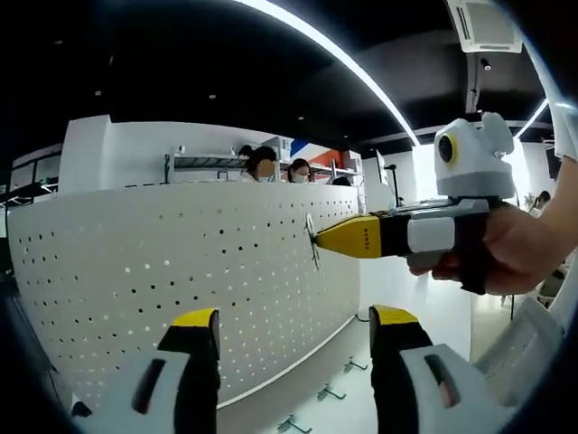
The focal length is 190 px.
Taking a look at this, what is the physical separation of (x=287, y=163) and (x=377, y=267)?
96.41 inches

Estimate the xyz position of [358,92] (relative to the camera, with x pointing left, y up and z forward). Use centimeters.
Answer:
(-110.3, 213.7, 253.5)

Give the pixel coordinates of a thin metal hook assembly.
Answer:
[311,236]

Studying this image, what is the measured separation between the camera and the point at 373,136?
14.494 ft

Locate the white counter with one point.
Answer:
(361,397)

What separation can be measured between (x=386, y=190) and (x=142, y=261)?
549.5 cm

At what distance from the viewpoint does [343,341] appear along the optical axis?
1.276 ft

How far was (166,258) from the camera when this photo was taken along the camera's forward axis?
0.183 m

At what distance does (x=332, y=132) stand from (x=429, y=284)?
4.031 metres

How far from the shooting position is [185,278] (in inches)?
7.81

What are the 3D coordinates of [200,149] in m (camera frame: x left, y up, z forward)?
(1.368, 1.055, 2.469)

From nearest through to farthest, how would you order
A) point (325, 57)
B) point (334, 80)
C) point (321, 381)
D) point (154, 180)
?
point (321, 381)
point (325, 57)
point (154, 180)
point (334, 80)

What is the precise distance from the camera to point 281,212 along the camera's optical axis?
0.999ft

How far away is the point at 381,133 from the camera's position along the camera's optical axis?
13.795ft

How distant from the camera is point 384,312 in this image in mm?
93

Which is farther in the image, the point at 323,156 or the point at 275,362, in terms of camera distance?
the point at 323,156

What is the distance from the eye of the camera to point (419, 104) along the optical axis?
268.3 cm

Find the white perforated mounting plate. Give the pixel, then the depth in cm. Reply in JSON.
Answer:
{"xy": [181, 263], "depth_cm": 19.6}

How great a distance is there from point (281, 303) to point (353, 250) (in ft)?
0.738

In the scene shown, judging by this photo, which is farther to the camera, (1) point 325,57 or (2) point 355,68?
(1) point 325,57
